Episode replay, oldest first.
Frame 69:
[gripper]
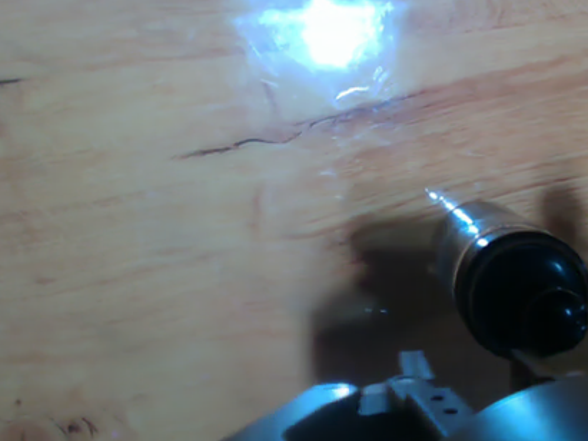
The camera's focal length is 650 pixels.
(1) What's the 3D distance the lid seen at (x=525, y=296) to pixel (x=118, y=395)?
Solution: Close to 290 mm.
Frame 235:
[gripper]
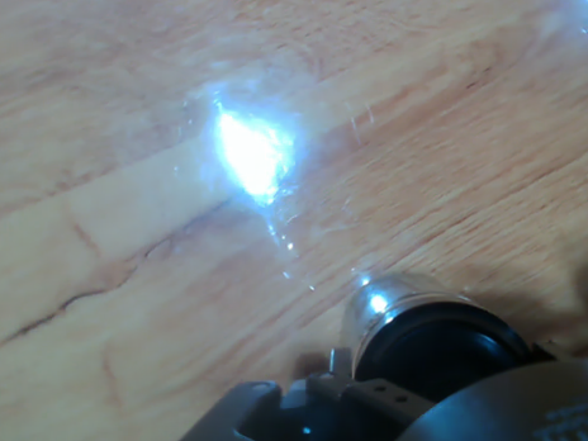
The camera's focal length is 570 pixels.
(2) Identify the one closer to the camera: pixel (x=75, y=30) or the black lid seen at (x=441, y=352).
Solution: The black lid seen at (x=441, y=352) is closer.
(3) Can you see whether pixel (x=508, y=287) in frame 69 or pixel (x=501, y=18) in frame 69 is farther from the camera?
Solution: Pixel (x=501, y=18) in frame 69 sits farther back.
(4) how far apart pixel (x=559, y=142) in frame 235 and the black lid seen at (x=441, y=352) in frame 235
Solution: My estimate is 175 mm.
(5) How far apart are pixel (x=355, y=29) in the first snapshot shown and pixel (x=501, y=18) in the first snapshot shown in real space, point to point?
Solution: 91 mm or so.
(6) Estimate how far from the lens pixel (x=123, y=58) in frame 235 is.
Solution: About 305 mm.
